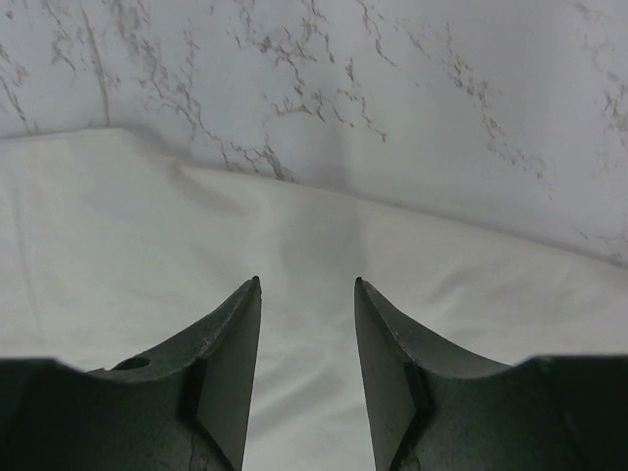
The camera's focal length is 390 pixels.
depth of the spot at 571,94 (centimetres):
17.4
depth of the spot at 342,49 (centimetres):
17.3
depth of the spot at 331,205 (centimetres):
18.4
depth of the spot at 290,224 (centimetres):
18.6
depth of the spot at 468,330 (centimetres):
19.3
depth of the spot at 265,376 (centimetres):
19.9
